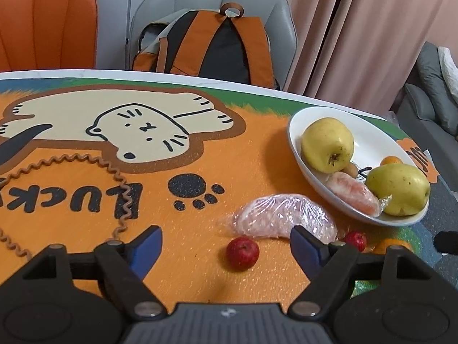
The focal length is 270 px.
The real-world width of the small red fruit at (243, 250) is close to 26 mm.
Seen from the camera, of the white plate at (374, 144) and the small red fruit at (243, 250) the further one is the white plate.
